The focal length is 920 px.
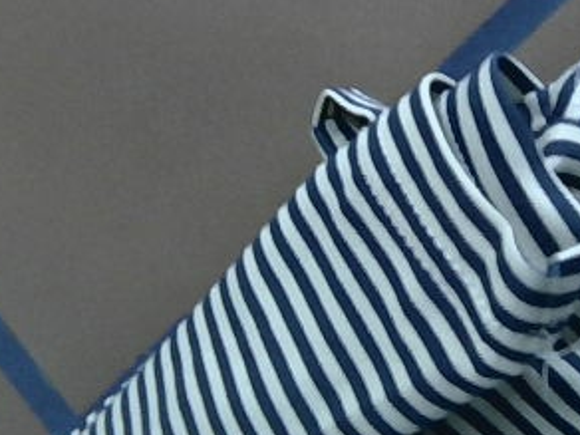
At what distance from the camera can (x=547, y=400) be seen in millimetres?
188

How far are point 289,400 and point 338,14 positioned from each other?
9.6 centimetres

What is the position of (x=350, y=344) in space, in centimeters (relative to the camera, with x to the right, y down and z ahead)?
(1.2, 2.6, 18.7)

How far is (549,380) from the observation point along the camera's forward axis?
0.614ft

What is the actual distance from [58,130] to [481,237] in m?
0.132

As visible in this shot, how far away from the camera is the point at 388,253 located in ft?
0.610

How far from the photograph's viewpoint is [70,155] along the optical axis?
0.256 m

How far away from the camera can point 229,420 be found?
197mm

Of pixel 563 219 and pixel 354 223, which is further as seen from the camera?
pixel 354 223

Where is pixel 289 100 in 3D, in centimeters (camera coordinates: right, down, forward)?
(0.0, -2.9, 23.2)

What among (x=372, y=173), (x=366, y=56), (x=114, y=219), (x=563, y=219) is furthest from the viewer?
(x=114, y=219)

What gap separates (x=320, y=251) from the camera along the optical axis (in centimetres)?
19.5

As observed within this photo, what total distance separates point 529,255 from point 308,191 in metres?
0.054

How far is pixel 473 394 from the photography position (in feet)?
0.587

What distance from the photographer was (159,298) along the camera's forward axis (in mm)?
245

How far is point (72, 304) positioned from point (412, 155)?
0.374 feet

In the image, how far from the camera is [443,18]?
0.217m

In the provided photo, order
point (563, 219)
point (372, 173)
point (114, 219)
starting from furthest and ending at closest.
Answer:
point (114, 219) → point (372, 173) → point (563, 219)

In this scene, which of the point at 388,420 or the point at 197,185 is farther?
the point at 197,185

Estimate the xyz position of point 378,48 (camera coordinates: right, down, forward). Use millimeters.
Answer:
(21, -41, 223)

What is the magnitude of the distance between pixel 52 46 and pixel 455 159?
12.9cm

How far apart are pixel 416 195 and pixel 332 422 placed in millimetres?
49

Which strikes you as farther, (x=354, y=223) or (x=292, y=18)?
(x=292, y=18)
